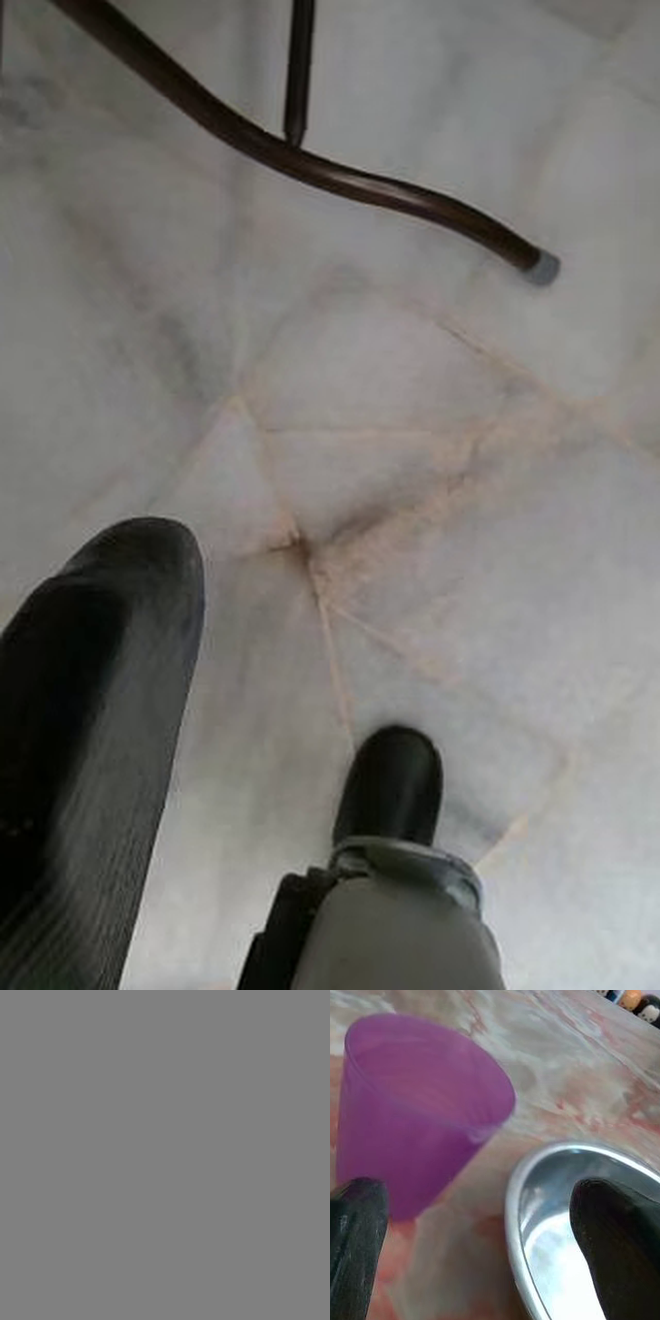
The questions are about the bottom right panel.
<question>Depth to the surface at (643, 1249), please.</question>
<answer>72 millimetres</answer>
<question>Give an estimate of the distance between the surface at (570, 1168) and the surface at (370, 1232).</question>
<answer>168 millimetres</answer>
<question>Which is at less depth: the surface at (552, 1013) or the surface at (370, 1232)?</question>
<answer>the surface at (370, 1232)</answer>
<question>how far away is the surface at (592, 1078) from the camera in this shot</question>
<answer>465 millimetres</answer>
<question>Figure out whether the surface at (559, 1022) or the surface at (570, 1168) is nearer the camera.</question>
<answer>the surface at (570, 1168)</answer>
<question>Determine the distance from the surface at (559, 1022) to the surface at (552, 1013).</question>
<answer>23 millimetres</answer>
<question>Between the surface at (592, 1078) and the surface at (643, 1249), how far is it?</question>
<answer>417 millimetres</answer>
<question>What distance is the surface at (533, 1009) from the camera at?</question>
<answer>549 millimetres</answer>
